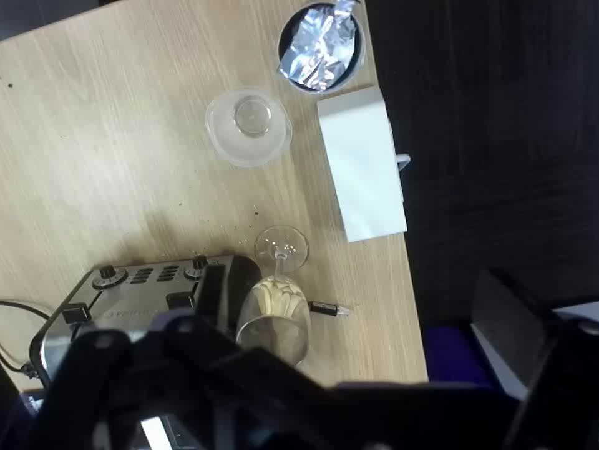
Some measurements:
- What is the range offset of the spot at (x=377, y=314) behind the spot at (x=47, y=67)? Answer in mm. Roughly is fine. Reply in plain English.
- About 171 millimeters further away.
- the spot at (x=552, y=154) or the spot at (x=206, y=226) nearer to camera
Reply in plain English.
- The spot at (x=206, y=226).
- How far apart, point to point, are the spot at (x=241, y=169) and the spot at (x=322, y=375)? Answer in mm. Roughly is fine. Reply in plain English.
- It comes to 403 millimeters.
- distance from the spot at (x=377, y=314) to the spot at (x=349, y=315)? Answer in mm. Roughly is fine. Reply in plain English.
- Best guess: 46 millimeters.
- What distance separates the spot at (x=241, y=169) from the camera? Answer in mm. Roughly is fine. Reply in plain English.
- The spot at (x=241, y=169) sits about 635 millimeters away.
